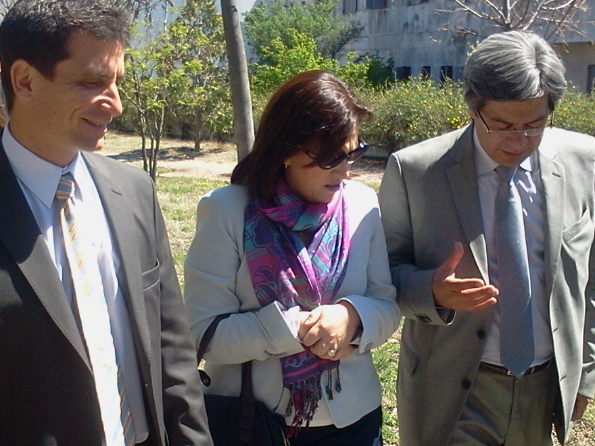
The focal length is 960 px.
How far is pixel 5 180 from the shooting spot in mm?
2043

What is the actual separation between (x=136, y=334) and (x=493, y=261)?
1.23m

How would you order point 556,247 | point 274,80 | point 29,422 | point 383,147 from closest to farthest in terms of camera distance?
1. point 29,422
2. point 556,247
3. point 383,147
4. point 274,80

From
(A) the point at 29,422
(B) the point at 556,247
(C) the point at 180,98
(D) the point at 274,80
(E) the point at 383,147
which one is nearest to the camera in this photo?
(A) the point at 29,422

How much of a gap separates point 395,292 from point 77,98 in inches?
47.4

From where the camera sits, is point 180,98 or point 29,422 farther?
point 180,98

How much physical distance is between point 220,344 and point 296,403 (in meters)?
0.27

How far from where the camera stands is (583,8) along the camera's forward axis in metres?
17.0

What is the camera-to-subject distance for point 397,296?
9.55ft

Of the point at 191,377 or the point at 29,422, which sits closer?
the point at 29,422

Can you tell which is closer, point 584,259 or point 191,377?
point 191,377

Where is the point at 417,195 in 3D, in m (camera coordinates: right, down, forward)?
(0.37, -0.08, 3.03)

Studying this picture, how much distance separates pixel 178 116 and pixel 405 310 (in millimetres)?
19922

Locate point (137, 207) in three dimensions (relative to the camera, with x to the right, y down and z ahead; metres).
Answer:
(-0.39, -0.04, 2.34)

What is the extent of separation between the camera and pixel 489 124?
288 centimetres

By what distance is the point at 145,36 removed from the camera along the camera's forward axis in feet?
62.1

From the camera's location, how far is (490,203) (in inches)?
117

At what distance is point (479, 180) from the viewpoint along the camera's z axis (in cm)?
300

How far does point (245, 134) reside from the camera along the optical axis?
6776 millimetres

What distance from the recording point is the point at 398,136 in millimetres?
19905

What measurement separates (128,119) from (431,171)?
1800 cm

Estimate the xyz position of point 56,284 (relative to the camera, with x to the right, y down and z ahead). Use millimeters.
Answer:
(-506, 129, 1994)

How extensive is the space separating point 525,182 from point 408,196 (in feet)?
1.16
